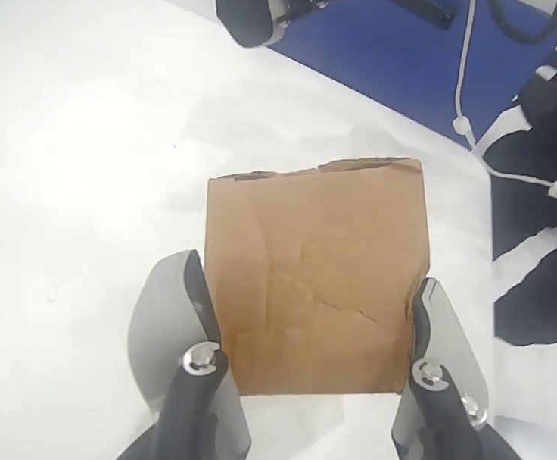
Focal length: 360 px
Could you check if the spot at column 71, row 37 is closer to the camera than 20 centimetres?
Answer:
no
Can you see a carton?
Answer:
yes
